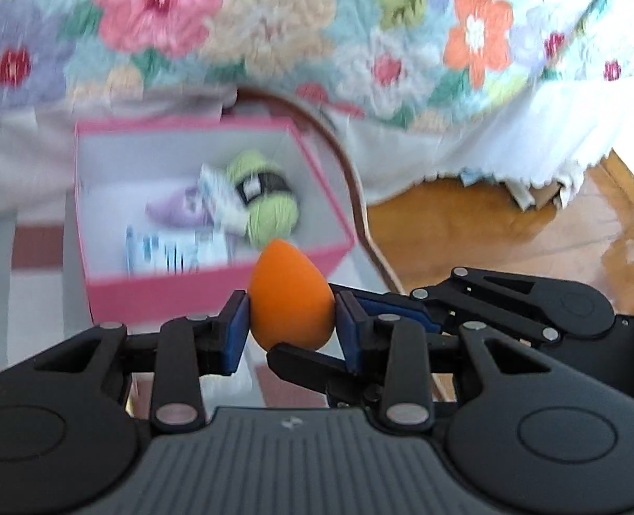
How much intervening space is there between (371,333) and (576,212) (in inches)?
52.94

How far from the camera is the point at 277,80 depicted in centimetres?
47.8

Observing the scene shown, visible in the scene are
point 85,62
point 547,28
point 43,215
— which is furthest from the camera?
point 547,28

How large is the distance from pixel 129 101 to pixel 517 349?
1.639ft

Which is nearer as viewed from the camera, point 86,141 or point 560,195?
point 86,141

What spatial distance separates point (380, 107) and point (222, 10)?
0.833ft

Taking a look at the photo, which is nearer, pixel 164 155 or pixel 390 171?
pixel 164 155

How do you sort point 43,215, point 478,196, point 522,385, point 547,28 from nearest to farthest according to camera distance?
point 522,385 → point 43,215 → point 547,28 → point 478,196

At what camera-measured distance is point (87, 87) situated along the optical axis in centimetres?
37.9

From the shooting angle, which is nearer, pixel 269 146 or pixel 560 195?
pixel 269 146

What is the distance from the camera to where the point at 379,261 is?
59.3 centimetres

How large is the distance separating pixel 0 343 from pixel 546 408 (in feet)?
1.45

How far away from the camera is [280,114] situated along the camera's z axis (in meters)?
0.54

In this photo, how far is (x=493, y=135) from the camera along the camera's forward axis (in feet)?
2.38

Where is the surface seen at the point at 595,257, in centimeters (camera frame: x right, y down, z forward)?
(85.8, 3.0, 99.2)

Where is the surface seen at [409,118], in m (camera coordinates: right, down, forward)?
(0.136, -0.197, 0.530)

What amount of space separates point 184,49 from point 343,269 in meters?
0.36

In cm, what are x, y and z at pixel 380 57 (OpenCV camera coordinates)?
(8.4, -24.7, 44.2)

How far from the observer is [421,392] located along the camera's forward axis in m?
0.07

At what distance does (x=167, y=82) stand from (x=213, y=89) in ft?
0.22

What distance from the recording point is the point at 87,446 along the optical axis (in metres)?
0.05

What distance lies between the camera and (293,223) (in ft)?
1.62

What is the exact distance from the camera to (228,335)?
105 mm
